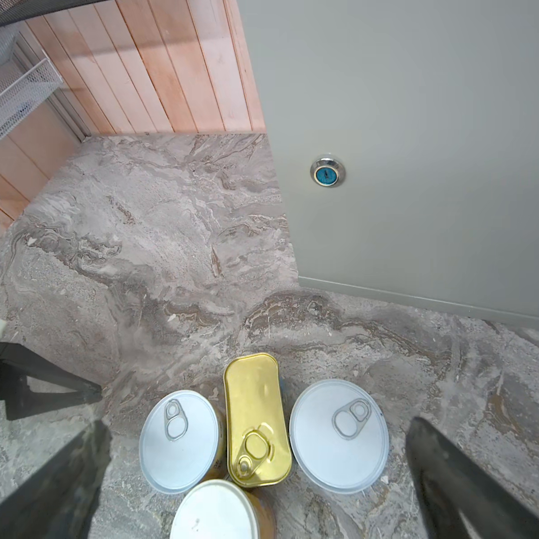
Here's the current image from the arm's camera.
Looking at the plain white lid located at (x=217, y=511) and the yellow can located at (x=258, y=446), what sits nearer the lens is the plain white lid.
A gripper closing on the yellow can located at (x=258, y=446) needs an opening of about 5cm.
